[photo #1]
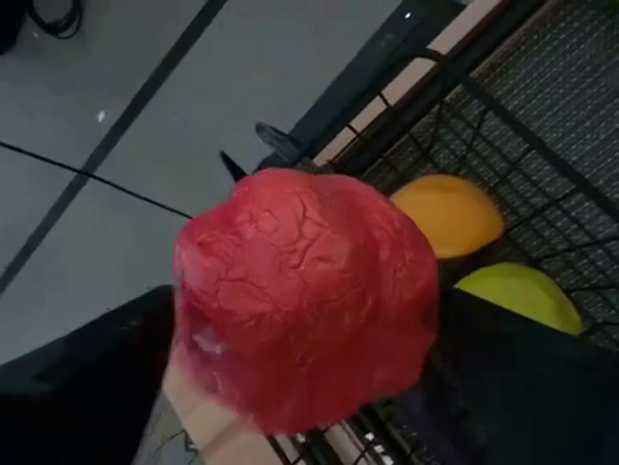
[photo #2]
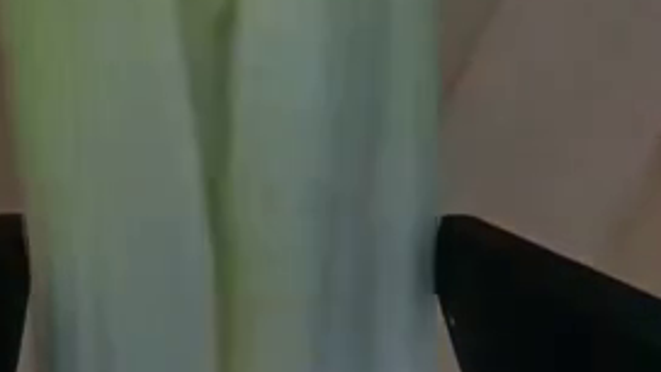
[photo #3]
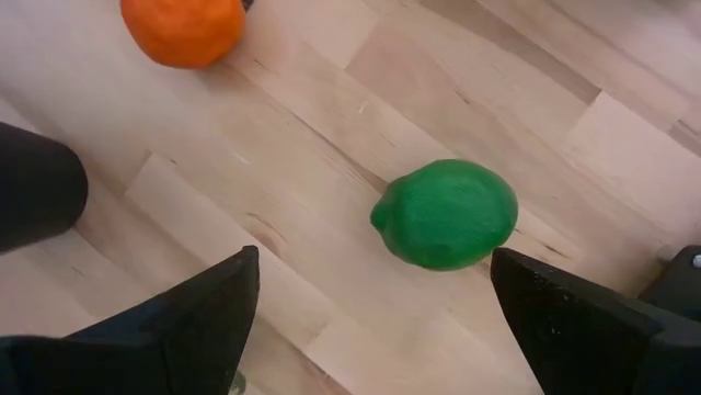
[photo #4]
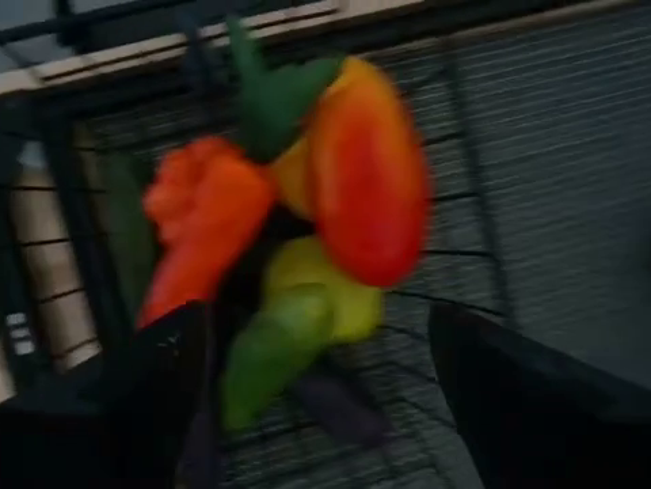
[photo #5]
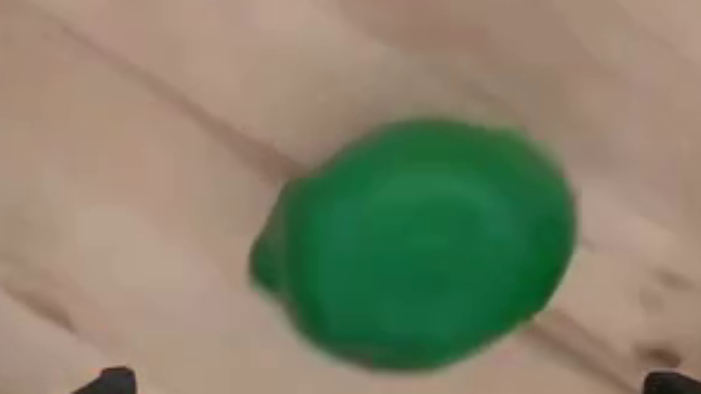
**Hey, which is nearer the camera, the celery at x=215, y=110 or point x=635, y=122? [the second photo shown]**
The celery at x=215, y=110.

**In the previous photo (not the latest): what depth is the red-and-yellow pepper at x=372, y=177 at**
20.5 centimetres.

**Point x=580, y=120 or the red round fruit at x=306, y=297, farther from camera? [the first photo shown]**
Point x=580, y=120.

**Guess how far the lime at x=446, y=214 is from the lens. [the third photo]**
19.7 centimetres.

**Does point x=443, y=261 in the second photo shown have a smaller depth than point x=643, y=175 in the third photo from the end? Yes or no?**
Yes.

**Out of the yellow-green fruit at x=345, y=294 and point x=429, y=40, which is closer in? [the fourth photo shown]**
The yellow-green fruit at x=345, y=294.

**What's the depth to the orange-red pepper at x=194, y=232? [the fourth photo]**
21.7 centimetres.

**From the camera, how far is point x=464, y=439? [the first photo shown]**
30.1 centimetres.

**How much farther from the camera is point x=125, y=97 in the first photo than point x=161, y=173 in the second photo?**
145.9 centimetres.

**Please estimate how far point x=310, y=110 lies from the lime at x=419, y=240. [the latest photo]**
7.2 centimetres.

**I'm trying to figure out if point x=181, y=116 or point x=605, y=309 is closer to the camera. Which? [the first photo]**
Point x=605, y=309.

